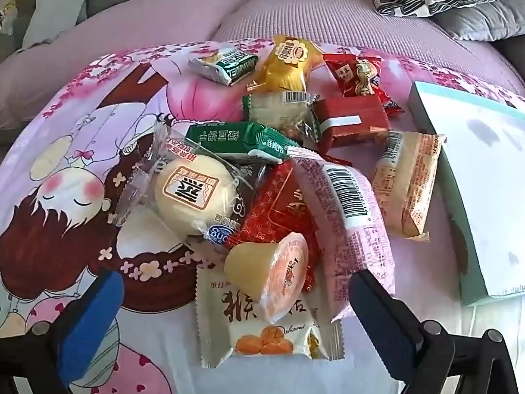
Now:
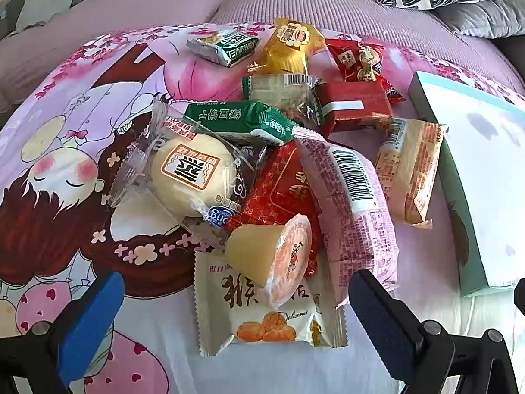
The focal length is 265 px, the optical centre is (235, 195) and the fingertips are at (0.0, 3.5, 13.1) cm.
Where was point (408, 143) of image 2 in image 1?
[405, 157]
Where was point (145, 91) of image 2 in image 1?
[149, 112]
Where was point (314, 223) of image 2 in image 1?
[311, 239]
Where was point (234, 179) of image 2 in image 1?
[233, 199]
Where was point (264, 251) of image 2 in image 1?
[259, 269]
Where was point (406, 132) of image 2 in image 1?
[402, 145]
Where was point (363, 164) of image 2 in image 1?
[357, 180]
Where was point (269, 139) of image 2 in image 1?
[267, 158]
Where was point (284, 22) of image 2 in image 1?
[282, 39]
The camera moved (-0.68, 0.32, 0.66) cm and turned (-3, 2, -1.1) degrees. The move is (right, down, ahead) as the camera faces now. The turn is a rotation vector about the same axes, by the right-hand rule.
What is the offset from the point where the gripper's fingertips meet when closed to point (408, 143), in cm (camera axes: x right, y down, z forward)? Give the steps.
Same point in image 1: (405, 157)
Lens distortion: too large to triangulate
Depth by eye ≈ 15.8 cm
Right of the camera ≈ 12.5 cm
Down from the camera ≈ -3.7 cm
Offset = (right, down, depth) - fingertips = (12.5, -3.7, 15.8) - (0.0, 3.5, 13.1) = (12.5, -7.2, 2.7) cm
Would closing now pinch that exact spot? no
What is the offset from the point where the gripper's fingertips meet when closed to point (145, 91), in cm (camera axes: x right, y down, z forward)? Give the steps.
Same point in image 1: (149, 112)
Lens distortion: too large to triangulate
Depth by eye ≈ 25.7 cm
Right of the camera ≈ -9.6 cm
Down from the camera ≈ -11.2 cm
Offset = (right, down, depth) - fingertips = (-9.6, -11.2, 25.7) - (0.0, 3.5, 13.1) = (-9.6, -14.7, 12.6) cm
Would closing now pinch that exact spot? no
